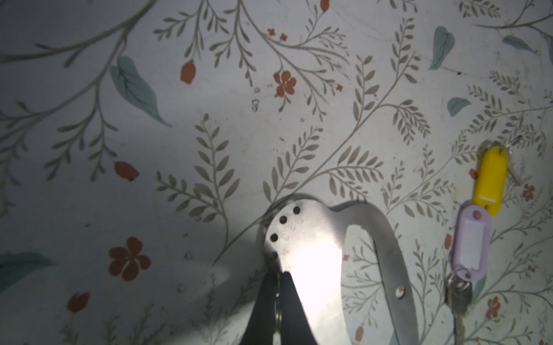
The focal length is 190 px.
estimated depth of pixel x=494, y=319 (cm): 14.7
sensor-to-pixel x=378, y=199 distance (cm): 11.9
pixel x=302, y=150 compared to pixel x=471, y=192, nearer: pixel x=302, y=150
depth to pixel x=278, y=240 (cm): 10.2
